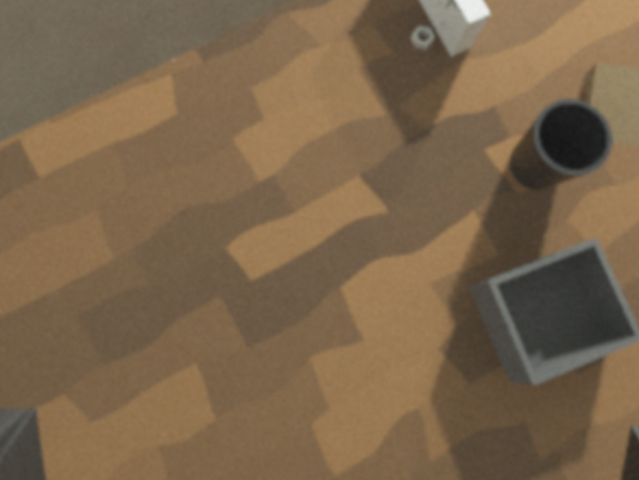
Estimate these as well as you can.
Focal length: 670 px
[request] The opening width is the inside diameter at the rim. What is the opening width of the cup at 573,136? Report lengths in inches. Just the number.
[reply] 1.6
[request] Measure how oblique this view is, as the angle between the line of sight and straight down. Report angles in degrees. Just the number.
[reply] 9
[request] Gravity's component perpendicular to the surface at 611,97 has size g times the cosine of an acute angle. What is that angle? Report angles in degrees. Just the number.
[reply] 20
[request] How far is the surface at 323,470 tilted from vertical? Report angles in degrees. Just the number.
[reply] 90
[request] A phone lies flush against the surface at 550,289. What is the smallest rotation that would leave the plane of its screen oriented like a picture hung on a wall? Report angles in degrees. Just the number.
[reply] 90
